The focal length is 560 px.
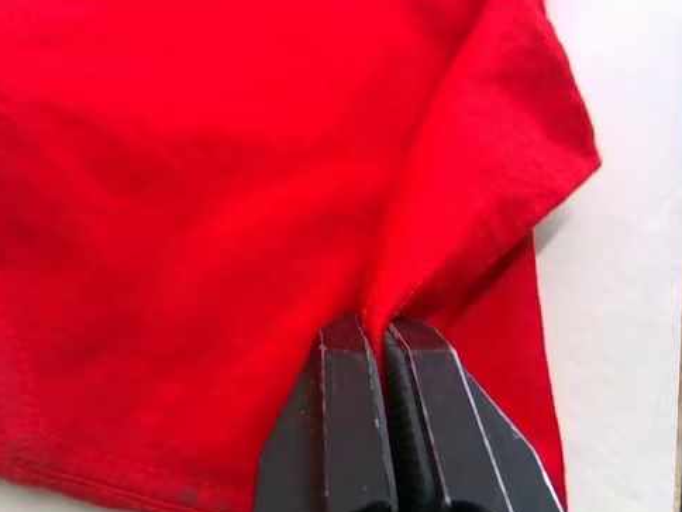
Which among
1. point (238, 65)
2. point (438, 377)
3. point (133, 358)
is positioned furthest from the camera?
point (238, 65)

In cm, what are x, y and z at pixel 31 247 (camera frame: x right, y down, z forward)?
(-5.9, -0.2, 10.1)

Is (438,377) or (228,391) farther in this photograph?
(228,391)

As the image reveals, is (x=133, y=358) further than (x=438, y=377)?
Yes

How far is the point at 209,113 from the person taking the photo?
4.78 inches

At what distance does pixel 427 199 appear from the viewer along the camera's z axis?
104 millimetres

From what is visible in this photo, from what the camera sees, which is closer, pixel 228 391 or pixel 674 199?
pixel 228 391

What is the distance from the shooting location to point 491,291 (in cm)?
11.2

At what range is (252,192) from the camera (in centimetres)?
11.5

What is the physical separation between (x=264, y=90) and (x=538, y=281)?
7.6 centimetres

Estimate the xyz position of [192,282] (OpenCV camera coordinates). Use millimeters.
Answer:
(-28, 5, 104)

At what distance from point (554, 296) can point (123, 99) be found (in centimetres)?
10.4

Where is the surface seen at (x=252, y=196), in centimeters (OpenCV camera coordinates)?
(-1.8, -1.2, 11.5)

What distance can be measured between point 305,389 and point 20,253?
0.066 metres

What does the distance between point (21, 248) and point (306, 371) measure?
0.212ft

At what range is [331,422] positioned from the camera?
63 mm

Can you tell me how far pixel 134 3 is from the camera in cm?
13.1

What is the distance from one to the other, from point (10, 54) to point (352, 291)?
0.089 metres

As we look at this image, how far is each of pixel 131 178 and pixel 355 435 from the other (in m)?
0.075

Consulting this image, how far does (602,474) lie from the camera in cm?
10.9

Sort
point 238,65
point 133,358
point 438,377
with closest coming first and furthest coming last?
point 438,377, point 133,358, point 238,65

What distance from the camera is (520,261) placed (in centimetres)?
11.9

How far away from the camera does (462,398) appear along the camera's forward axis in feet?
0.221
